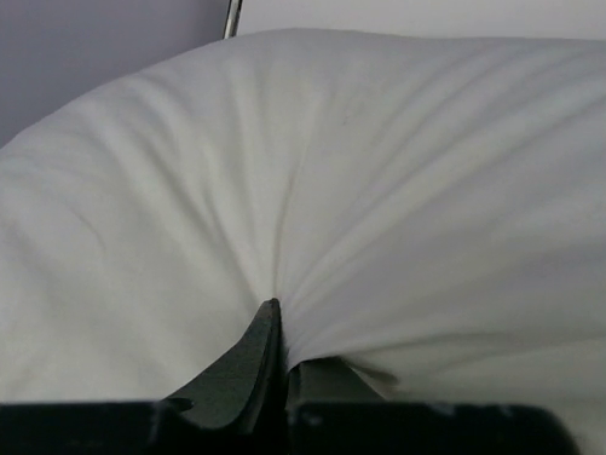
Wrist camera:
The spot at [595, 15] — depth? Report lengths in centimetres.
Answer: The camera is 44.4 centimetres from the spot at [595, 15].
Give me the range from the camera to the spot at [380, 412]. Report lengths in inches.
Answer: 1.3 inches or so.
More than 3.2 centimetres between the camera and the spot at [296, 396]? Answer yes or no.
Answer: Yes
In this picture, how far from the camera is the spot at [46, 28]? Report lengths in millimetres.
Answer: It's roughly 406 millimetres from the lens.
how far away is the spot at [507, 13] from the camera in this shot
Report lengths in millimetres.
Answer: It's about 474 millimetres away.
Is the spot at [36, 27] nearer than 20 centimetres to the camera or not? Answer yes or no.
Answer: No
